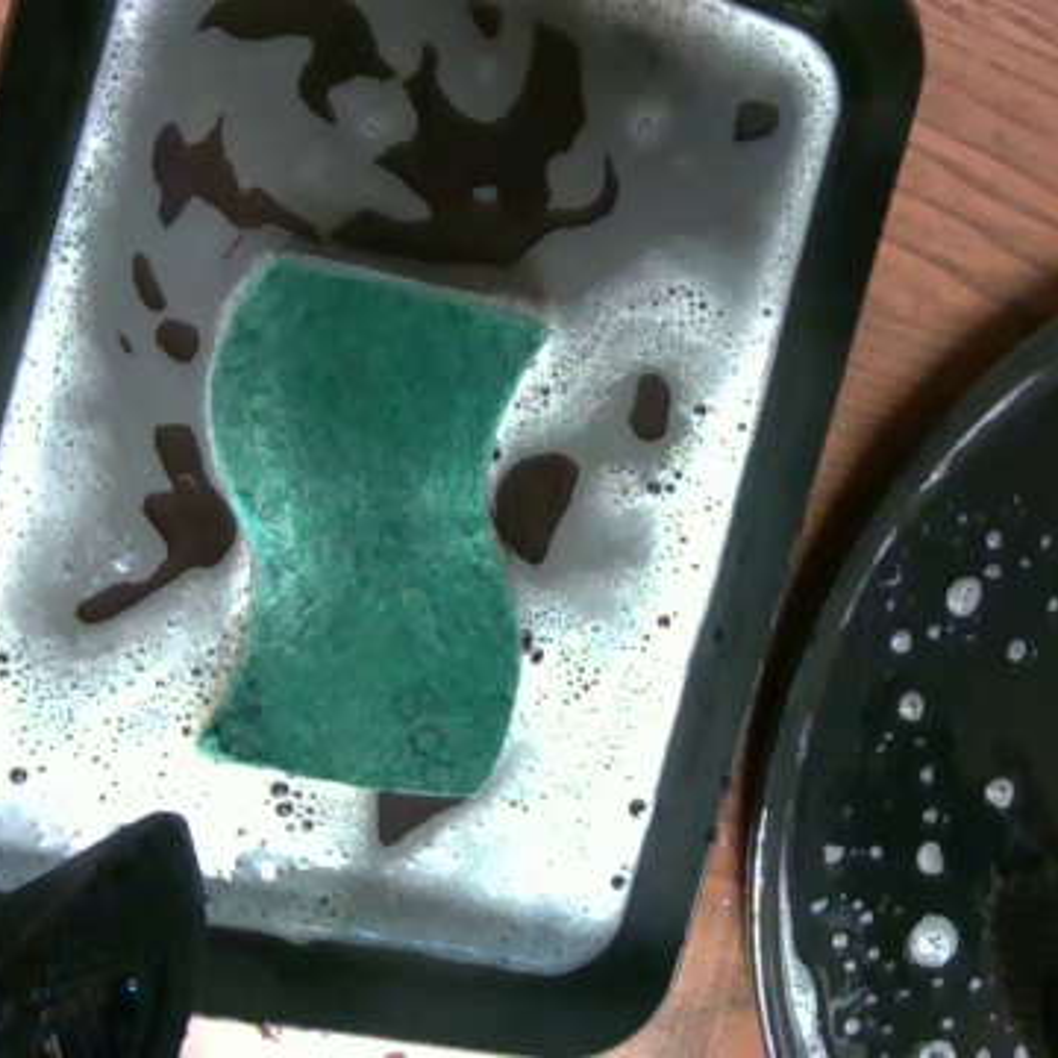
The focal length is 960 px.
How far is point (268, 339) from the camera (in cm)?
20.7
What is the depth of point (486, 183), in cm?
23.4
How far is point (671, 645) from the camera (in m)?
0.255
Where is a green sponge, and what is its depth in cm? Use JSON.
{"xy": [371, 362], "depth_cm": 21.3}
